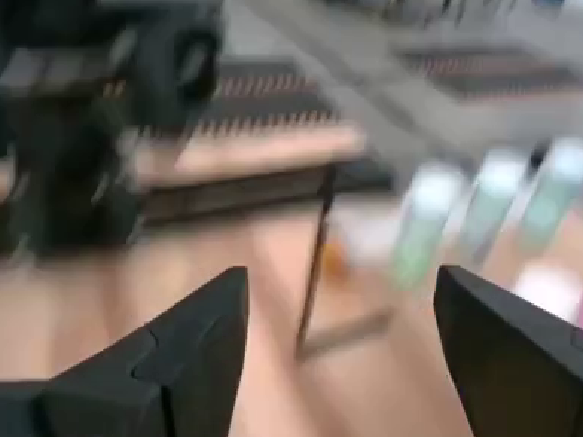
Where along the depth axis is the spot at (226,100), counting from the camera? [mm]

2640

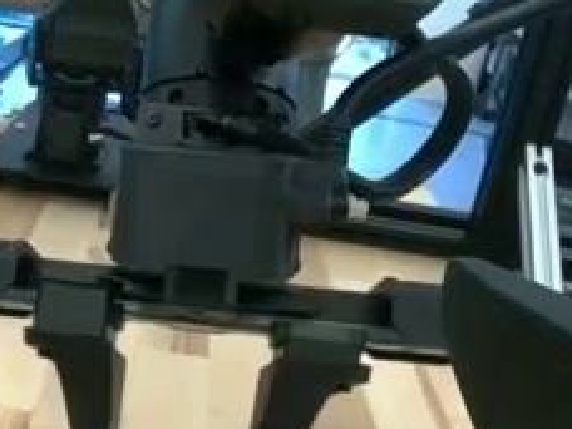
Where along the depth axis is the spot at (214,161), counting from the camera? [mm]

214

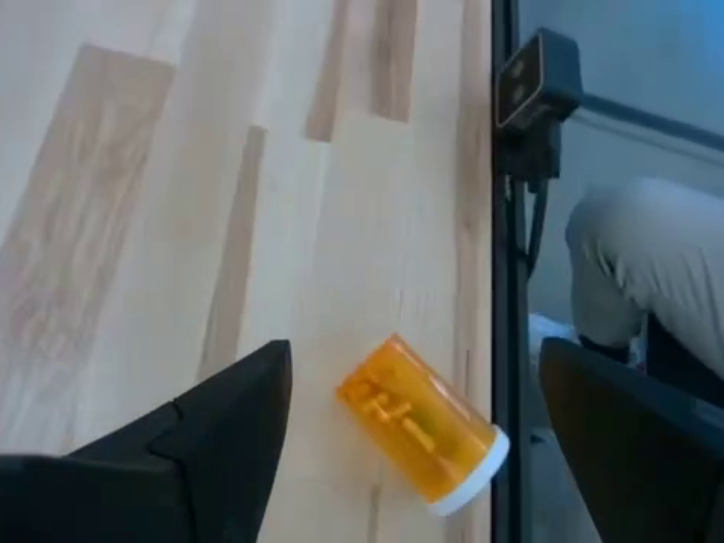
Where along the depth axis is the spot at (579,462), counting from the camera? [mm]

89

